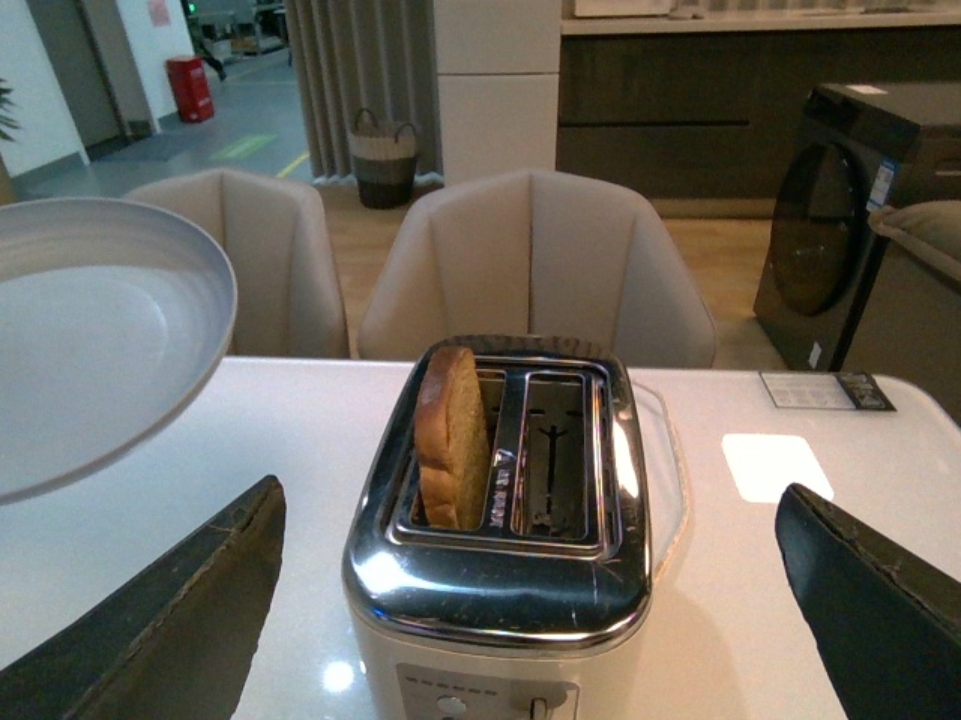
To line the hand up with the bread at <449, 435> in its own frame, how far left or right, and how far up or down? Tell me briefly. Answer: Move 2.6 cm left and 12.9 cm down.
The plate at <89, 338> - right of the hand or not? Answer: No
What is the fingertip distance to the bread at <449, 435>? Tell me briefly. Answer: Something like 23.2 cm.
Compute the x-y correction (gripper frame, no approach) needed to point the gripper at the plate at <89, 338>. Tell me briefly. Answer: It's 21.8 cm left and 7.5 cm down.
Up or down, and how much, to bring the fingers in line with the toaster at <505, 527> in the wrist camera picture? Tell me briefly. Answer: Approximately 15.5 cm down.
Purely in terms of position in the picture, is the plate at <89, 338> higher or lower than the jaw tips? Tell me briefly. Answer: The plate at <89, 338> is higher in the picture.
